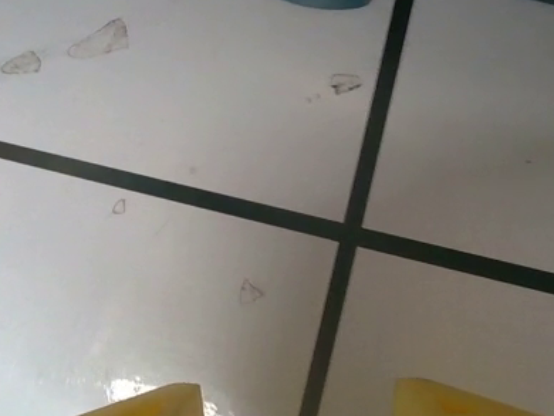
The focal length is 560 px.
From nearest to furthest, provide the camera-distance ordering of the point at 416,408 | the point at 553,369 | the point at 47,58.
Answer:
1. the point at 416,408
2. the point at 553,369
3. the point at 47,58

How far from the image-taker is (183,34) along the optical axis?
123 millimetres

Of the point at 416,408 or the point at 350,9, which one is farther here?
the point at 350,9

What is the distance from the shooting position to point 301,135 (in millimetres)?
117

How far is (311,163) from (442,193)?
2.7 centimetres

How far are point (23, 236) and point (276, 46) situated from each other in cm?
7.3

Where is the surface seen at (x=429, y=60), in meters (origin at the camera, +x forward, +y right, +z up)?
(0.111, 0.030, 0.029)

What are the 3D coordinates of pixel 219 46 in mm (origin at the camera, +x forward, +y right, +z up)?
(121, -12, 35)

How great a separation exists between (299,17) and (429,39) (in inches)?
1.07

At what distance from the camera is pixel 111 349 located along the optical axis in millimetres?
127

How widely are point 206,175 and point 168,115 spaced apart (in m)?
0.016

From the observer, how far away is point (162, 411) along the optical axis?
7.9 cm

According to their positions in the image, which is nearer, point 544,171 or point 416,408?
point 416,408

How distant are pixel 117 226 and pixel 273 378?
0.158 ft

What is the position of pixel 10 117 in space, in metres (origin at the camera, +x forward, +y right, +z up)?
(0.133, -0.063, 0.022)

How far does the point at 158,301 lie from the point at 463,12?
0.288ft

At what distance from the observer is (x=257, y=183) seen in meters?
0.119

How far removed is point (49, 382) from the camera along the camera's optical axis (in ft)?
0.429

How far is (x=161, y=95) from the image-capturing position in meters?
0.124

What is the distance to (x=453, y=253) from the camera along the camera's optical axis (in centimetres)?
11.0

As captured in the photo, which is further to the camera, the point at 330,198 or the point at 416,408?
the point at 330,198

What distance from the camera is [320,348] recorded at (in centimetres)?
11.6

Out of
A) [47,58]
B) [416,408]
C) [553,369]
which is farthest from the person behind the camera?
[47,58]
